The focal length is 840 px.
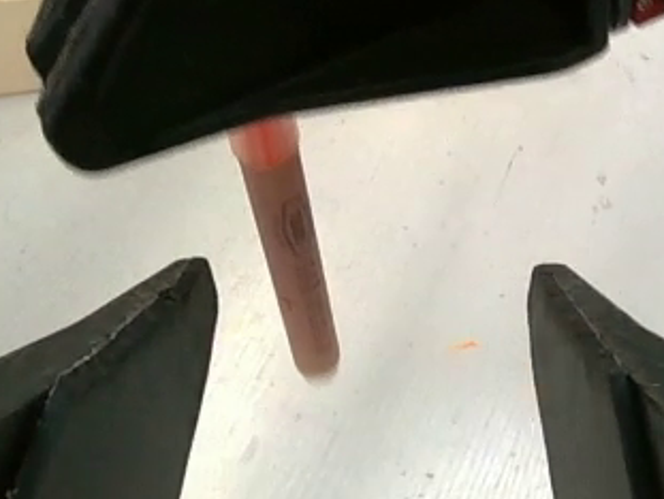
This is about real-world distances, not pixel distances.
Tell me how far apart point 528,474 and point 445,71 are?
0.29 metres

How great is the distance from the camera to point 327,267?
1.339ft

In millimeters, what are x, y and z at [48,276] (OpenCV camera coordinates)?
(-127, 11, 389)

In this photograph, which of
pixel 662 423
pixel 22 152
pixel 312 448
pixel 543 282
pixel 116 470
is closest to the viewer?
pixel 662 423

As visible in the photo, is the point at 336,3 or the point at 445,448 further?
the point at 445,448

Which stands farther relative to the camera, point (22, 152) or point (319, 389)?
point (22, 152)

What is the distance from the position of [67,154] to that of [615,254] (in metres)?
0.37

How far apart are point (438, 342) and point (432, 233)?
57mm

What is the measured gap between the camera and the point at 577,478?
111 mm

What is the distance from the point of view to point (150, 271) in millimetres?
396

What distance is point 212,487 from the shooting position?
0.36m

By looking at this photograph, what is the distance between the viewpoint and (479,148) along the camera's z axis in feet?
1.48

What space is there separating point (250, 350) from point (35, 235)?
113 mm

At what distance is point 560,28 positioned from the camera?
4.53 inches

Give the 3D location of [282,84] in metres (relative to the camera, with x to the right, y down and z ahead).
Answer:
(-0.007, -0.023, 0.118)

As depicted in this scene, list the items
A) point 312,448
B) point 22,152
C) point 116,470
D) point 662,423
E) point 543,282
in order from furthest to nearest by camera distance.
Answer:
point 22,152 > point 312,448 > point 543,282 > point 116,470 > point 662,423

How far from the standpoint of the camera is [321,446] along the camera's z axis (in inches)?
14.60

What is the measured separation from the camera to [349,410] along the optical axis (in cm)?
37.9

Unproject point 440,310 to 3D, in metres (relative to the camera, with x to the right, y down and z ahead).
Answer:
(0.053, 0.029, 0.406)

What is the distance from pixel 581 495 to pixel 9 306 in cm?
32.3

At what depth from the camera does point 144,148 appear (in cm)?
11.9

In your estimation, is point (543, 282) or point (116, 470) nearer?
point (116, 470)

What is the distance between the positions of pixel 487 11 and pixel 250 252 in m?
0.30
